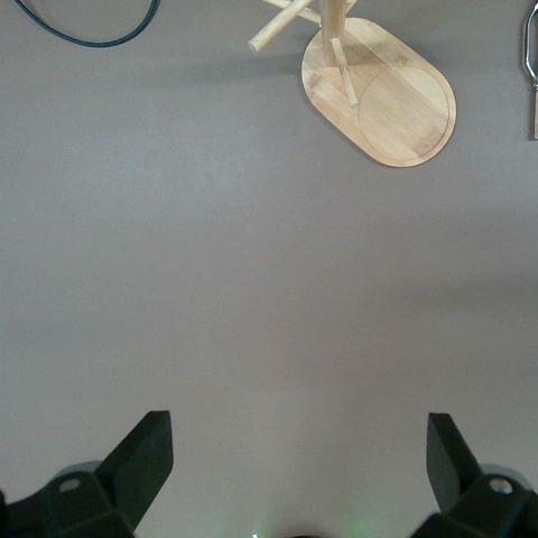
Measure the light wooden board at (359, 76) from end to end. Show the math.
True span ≈ 21.9 cm
Opposite edges: (313, 38), (443, 146)
Apparent span = √((443 - 313)² + (146 - 38)²) = 169 px
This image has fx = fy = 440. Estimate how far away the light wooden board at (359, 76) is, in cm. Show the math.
Depth = focal length · true span / apparent span = 440 · 21.9 / 169 = 57.0 cm
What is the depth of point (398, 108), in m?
0.569
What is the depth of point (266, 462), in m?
0.683
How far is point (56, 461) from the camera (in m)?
0.688
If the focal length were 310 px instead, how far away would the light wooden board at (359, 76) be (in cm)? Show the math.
Depth = focal length · true span / apparent span = 310 · 21.9 / 169 = 40.2 cm
